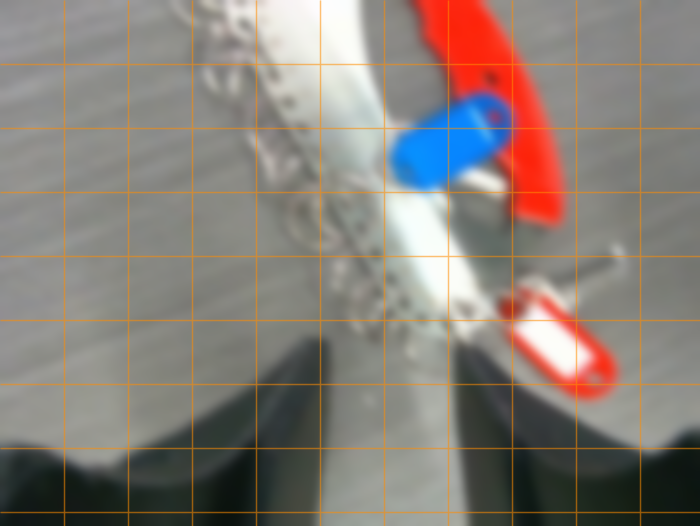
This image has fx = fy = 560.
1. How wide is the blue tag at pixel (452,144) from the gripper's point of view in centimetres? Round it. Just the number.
2
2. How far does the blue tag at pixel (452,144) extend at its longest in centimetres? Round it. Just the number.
5
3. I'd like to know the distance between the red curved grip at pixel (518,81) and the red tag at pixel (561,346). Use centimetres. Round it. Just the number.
10
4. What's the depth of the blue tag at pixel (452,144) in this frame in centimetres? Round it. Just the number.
20
